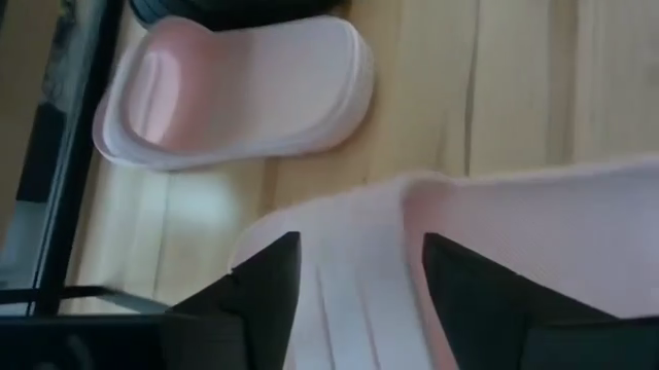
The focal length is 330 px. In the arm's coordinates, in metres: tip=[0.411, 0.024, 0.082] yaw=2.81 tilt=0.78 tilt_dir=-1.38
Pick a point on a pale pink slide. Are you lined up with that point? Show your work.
Pale pink slide: at (220, 97)
Where the gripper would land if it went straight down: (417, 264)
Gap right in the picture ~ -0.134 m
Gap up in the picture ~ 0.128 m
Picture right, in the arm's axes = (cos(yaw), sin(yaw)) = (cos(2.81), sin(2.81)) = (-0.946, 0.326)
Picture up, in the arm's axes = (-sin(yaw), cos(yaw)) = (-0.326, -0.946)
Move = gap right * picture right + gap up * picture up = -0.134 * (-0.946, 0.326) + 0.128 * (-0.326, -0.946) = (0.085, -0.165) m
Goal = tip + move = (0.411, 0.024) + (0.085, -0.165) = (0.496, -0.141) m
Length of the move = sqrt(0.085**2 + (-0.165)**2) = 0.186 m
Lined up (within 0.02 m)? 0.186 >= 0.02, so no
